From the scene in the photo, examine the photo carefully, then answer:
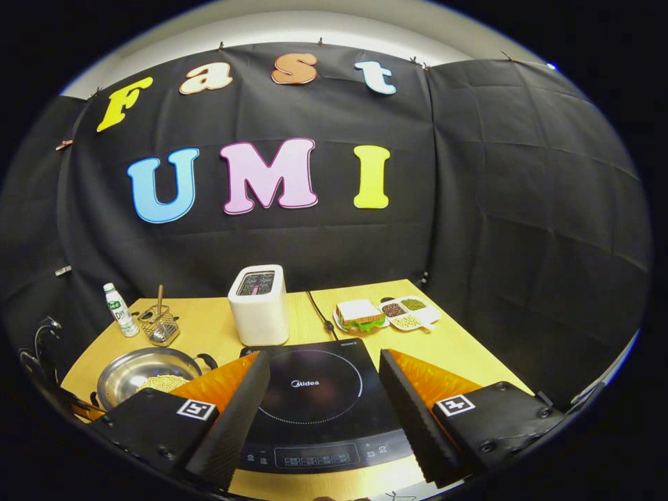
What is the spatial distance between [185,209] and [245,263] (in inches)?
13.84

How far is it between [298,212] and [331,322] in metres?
0.490

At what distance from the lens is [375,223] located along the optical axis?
0.932 m

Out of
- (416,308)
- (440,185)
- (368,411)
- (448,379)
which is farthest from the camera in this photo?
(440,185)

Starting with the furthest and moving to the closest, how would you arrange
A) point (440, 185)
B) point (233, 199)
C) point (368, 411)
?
point (440, 185)
point (233, 199)
point (368, 411)

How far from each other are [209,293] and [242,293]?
48.2 cm

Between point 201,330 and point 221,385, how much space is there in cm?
58.1

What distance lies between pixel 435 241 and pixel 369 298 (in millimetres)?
538

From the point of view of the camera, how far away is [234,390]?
8.3 cm

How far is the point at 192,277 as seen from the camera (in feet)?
2.553

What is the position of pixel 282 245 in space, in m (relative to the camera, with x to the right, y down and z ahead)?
(-0.202, -0.024, 0.857)

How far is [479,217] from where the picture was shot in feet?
2.639

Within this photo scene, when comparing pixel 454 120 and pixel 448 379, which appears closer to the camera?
pixel 448 379

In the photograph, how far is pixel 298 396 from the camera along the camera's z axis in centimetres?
28.9

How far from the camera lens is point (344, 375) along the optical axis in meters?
0.340

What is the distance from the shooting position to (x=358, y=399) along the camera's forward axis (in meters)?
0.278

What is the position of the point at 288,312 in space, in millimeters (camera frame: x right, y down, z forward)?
(-129, 202, 607)

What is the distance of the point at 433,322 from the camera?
1.764 feet

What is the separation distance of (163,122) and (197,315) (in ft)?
2.965

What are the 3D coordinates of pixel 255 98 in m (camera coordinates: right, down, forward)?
(-0.300, -0.699, 0.653)

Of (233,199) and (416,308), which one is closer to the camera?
(416,308)

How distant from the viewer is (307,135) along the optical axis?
2.492 ft
